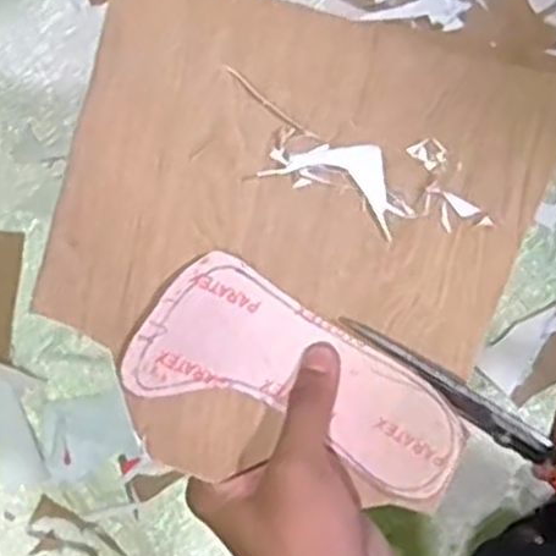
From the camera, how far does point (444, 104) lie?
418 mm

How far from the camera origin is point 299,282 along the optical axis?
1.370 ft

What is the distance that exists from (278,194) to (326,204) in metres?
0.02

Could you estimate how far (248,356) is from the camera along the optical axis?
0.41 meters

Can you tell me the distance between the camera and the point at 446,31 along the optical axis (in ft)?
2.35

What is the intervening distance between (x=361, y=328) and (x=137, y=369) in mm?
107

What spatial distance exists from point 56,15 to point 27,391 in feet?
1.03

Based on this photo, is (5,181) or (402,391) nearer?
(402,391)

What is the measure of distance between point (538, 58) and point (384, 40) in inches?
13.58

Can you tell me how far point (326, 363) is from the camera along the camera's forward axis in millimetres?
413

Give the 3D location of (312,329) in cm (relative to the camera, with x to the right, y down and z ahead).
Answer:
(1.6, 2.4, 42.0)

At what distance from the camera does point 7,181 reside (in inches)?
27.90

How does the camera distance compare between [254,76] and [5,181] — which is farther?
[5,181]

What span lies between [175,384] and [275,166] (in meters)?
0.11

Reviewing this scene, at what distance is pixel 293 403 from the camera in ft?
1.32

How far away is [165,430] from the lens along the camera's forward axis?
39.4cm

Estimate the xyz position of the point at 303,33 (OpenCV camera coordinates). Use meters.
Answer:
(0.012, -0.115, 0.413)

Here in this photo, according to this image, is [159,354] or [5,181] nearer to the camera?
[159,354]

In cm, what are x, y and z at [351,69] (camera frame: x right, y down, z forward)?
(3.5, -10.0, 41.9)

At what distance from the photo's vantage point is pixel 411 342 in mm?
411

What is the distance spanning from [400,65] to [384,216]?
0.07m
